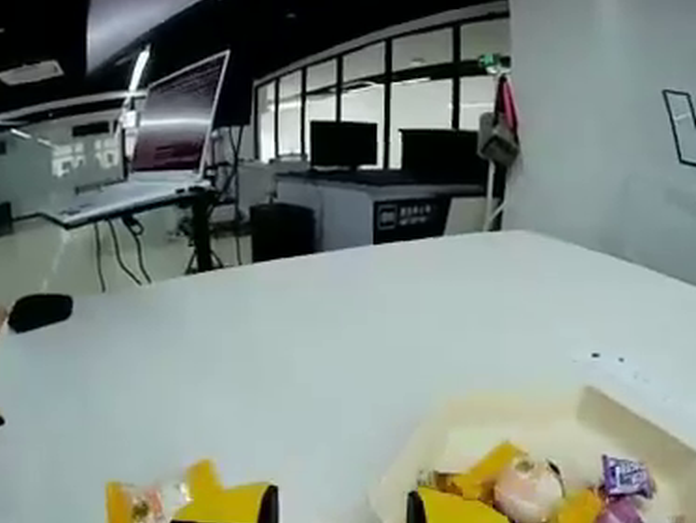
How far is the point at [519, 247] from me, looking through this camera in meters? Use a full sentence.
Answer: The point at [519, 247] sits 0.831 metres from the camera.
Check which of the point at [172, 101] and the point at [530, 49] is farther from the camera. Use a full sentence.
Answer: Between the point at [172, 101] and the point at [530, 49], the object deeper in the scene is the point at [530, 49].
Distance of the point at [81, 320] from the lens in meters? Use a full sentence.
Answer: The point at [81, 320] has a depth from the camera of 0.409 metres.
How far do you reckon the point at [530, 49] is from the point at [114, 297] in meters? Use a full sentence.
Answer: The segment joining the point at [530, 49] and the point at [114, 297] has a length of 2.761 metres.
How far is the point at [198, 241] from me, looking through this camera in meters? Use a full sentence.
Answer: The distance from the camera to the point at [198, 241] is 0.821 metres.
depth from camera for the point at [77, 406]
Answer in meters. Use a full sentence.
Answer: From where the picture was taken, the point at [77, 406] is about 0.251 metres away.
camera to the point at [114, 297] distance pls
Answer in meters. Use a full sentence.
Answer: The point at [114, 297] appears at a camera distance of 0.482 metres.
